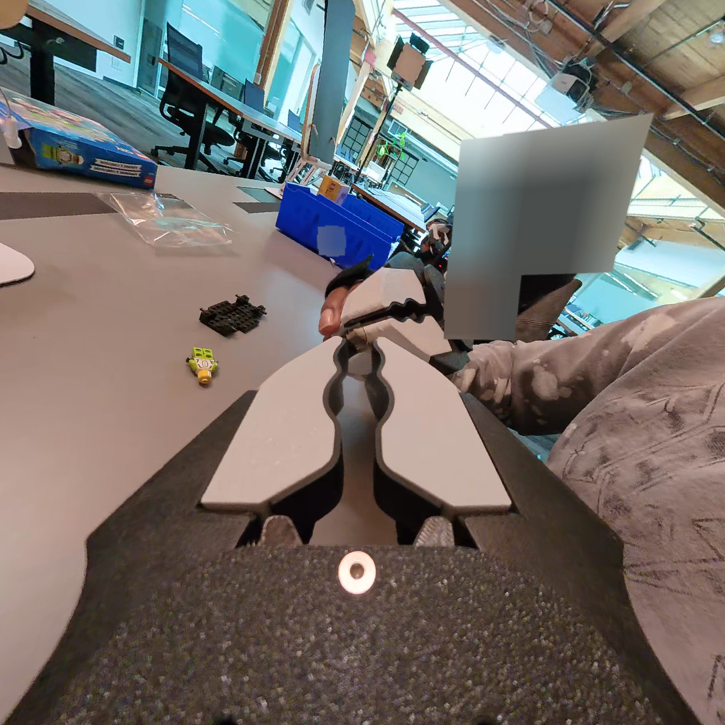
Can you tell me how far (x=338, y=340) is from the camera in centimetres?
12.1

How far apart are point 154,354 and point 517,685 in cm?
30.2

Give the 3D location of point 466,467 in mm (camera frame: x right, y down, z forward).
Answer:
(25, 25, 72)

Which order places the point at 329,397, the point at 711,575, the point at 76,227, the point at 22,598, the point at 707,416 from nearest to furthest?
the point at 329,397 < the point at 22,598 < the point at 711,575 < the point at 707,416 < the point at 76,227

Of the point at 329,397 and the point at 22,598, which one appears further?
the point at 22,598

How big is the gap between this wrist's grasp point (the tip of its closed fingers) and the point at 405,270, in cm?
8.4

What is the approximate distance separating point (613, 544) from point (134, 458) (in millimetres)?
291

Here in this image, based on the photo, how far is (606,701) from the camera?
38 millimetres

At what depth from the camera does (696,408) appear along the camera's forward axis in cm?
21.0

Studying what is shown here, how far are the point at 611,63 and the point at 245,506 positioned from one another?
5878 millimetres

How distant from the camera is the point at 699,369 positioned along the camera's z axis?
9.01 inches

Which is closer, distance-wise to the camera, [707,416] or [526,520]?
[526,520]

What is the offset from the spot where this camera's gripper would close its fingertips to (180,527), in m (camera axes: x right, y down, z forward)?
(-0.034, 0.041, -0.086)

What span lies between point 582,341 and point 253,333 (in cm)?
37.8

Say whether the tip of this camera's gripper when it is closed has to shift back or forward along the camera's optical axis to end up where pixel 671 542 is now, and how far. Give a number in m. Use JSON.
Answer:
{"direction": "forward", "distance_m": 0.031}

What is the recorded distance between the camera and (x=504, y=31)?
373.4 cm

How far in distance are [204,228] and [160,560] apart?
19.77 inches

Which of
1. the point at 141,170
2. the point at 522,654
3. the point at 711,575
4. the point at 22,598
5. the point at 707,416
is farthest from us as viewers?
the point at 141,170

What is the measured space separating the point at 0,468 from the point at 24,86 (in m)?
4.266

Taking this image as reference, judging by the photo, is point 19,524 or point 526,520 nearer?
point 526,520

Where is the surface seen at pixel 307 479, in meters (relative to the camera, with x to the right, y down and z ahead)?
(-0.012, 0.026, 0.067)

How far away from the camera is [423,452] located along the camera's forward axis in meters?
0.075

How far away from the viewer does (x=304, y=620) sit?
0.044 m

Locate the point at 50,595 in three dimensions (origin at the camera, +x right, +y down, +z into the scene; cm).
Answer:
(-13.7, 10.2, 13.3)

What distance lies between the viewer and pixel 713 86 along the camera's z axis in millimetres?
3212

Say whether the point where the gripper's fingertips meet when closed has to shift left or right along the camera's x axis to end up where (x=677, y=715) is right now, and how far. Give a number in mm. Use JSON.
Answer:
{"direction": "right", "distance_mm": 42}

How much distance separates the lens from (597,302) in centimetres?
496.7
